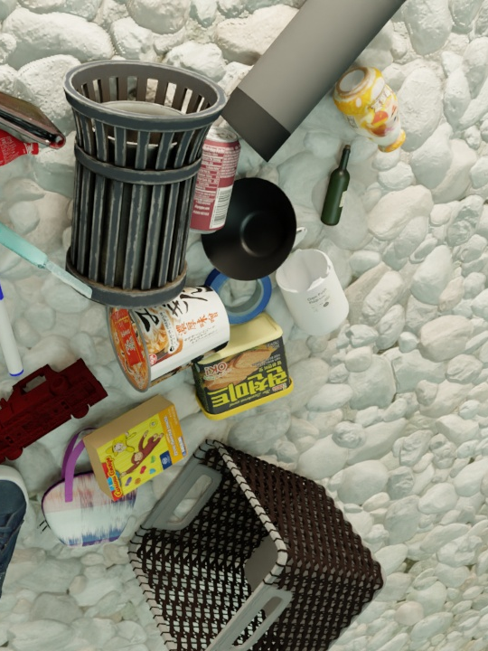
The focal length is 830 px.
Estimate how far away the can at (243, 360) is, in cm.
112.8
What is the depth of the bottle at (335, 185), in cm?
105.0
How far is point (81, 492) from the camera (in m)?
1.14
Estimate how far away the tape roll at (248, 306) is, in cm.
109.4
